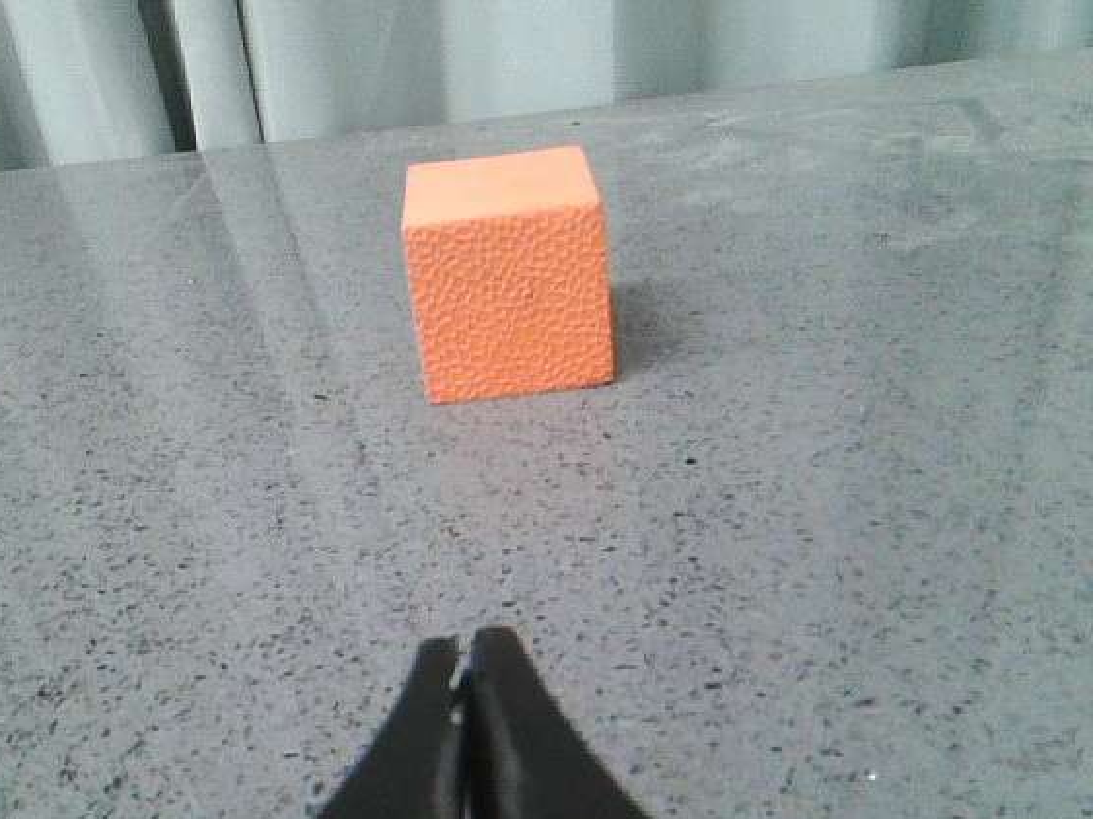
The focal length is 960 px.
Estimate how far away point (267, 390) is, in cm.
33.0
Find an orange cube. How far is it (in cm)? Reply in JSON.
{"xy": [508, 296], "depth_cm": 28.7}
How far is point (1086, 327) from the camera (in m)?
0.296
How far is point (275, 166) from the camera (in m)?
0.576
